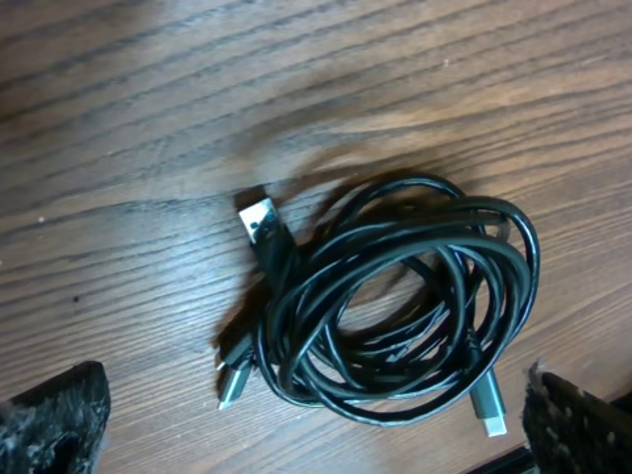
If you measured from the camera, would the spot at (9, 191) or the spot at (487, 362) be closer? The spot at (9, 191) sits closer.
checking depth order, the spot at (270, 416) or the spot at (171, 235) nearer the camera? The spot at (171, 235), by the look of it.
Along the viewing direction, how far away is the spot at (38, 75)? Around 4.2 in.
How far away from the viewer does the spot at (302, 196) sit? Roughly 6.0 in from the viewpoint.
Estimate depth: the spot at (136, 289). Somewhere near 5.9 in.
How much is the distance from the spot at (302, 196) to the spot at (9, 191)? roughly 3.4 in
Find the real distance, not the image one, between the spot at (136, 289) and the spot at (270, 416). About 4.5 in, straight-line.
